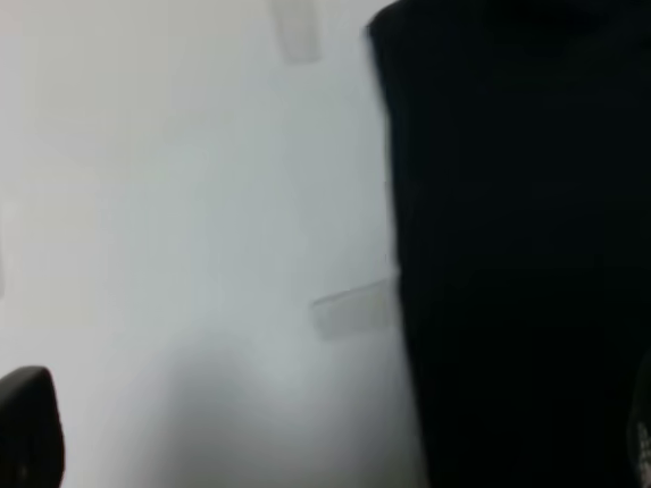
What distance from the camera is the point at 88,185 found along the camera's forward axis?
20.5cm

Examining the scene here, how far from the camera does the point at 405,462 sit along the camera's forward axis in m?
0.22

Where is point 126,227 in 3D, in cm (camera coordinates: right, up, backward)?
(-6.0, 0.5, -20.7)

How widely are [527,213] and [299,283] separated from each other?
0.08 metres

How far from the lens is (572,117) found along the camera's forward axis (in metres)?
0.24

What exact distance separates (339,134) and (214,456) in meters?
0.11

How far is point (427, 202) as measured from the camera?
232 millimetres

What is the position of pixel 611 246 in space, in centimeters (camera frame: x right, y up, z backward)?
(9.5, -0.1, -23.3)

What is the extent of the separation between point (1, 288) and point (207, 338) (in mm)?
59

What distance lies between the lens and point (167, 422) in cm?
20.2

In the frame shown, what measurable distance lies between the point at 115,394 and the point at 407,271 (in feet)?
0.33

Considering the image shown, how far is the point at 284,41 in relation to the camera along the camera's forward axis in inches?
9.15

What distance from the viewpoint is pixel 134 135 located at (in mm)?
212

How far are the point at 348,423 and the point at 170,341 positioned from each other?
62mm

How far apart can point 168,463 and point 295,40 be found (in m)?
0.14

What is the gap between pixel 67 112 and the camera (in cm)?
20.6

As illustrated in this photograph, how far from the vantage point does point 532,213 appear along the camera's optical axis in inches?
9.07

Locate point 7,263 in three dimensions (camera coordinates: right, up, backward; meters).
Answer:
(-0.090, -0.006, -0.195)
